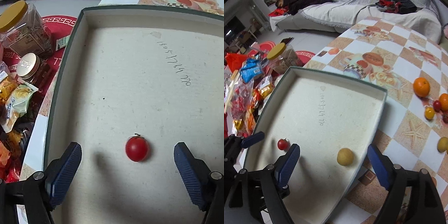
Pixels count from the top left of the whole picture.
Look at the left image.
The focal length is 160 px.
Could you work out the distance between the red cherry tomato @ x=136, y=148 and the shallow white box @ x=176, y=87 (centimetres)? 7.5 centimetres.
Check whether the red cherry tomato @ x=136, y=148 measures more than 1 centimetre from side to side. Yes.
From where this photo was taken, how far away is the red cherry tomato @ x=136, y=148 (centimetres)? 12.2 centimetres.
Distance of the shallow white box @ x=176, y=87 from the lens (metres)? 0.154 metres.
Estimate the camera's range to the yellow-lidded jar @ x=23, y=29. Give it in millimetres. 299 millimetres.
